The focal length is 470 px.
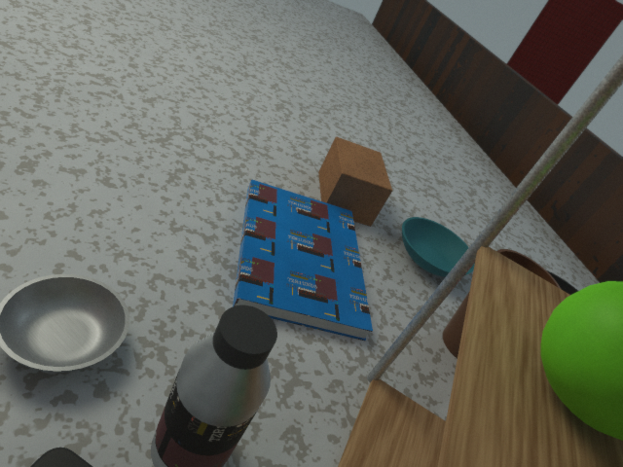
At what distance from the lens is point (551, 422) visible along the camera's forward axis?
0.211 m

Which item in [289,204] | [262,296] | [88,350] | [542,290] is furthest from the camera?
[289,204]

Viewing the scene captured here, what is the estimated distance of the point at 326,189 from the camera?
0.591 metres

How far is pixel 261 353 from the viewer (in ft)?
0.746

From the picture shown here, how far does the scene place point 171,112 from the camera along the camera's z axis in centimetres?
62.3

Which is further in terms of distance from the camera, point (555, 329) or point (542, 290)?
point (542, 290)

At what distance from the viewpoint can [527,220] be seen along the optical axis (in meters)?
0.819

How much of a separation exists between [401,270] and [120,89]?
16.89 inches

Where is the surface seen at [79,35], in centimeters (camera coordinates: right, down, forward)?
(-33.7, -28.8, 68.6)

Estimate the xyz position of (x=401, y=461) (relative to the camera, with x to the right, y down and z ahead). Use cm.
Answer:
(6.8, 17.1, 35.4)

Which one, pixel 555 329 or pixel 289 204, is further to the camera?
pixel 289 204

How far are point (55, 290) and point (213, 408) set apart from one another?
177 mm

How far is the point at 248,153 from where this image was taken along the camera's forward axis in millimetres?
621

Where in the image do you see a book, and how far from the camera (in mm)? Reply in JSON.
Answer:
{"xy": [302, 263], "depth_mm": 468}

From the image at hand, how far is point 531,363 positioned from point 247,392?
14.5cm

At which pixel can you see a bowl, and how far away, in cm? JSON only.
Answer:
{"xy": [432, 245], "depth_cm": 61.5}

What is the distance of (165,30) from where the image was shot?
829 mm

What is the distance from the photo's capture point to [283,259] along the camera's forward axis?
462mm

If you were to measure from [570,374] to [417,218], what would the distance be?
415 millimetres
